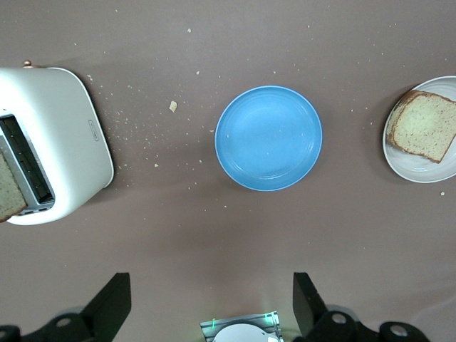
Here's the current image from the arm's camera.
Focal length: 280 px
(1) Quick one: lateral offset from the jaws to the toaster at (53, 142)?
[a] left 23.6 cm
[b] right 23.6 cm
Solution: a
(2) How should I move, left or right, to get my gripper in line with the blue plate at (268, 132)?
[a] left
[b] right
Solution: b
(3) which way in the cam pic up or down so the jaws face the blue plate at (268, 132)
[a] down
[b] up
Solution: b
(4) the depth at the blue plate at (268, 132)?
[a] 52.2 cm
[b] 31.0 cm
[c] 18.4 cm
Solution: a
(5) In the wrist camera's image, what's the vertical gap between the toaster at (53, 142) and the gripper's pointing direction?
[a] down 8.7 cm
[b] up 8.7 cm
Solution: b
